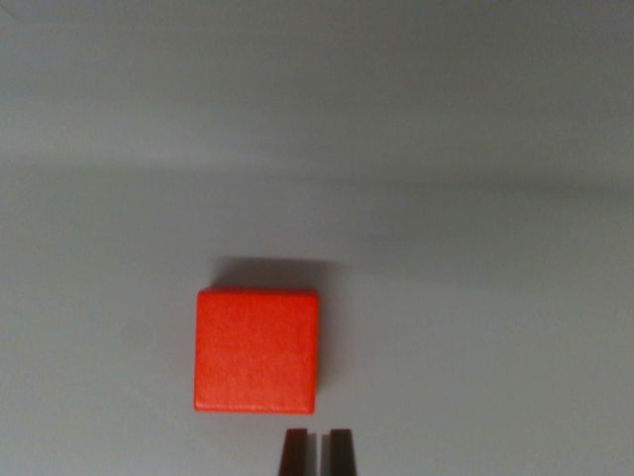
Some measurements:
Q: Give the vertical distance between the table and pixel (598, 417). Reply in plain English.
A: Relative to the table, the height of pixel (598, 417) is 0.0 in.
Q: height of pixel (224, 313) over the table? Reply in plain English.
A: Measured up from the table, pixel (224, 313) is at 0.8 in.
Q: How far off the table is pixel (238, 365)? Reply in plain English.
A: Relative to the table, the height of pixel (238, 365) is 0.9 in.
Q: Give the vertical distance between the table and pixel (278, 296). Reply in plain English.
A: Relative to the table, the height of pixel (278, 296) is 0.8 in.
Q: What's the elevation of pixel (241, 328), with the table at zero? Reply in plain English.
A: Relative to the table, the height of pixel (241, 328) is 0.8 in.
